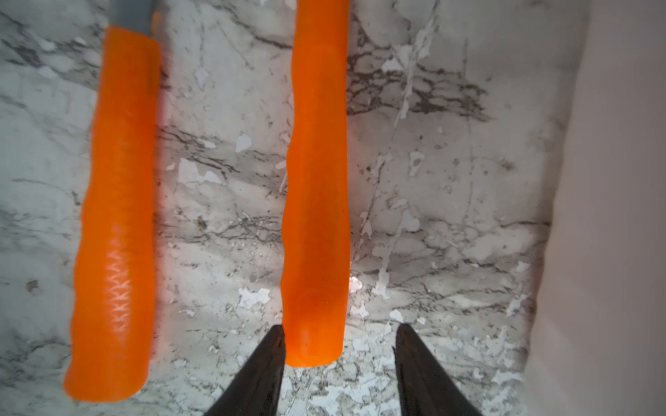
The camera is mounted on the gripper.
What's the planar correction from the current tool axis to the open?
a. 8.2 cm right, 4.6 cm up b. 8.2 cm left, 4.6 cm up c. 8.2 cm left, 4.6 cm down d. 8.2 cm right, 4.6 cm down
b. 8.2 cm left, 4.6 cm up
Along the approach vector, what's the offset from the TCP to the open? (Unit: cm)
1.2 cm
